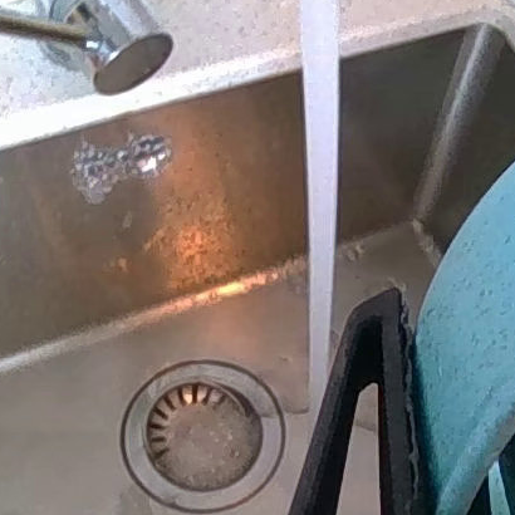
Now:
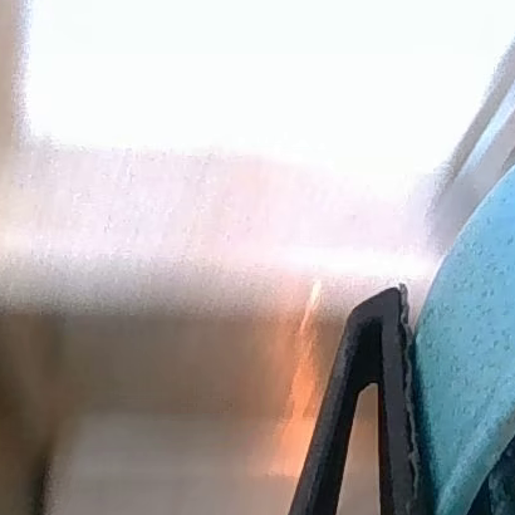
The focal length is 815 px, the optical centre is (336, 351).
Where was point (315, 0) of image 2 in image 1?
out of view
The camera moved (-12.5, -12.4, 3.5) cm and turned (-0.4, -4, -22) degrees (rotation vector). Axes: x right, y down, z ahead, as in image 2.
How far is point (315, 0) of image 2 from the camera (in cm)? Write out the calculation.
Match in image 1: out of view, so can't triangulate
Depth by eye ≈ 37.4 cm
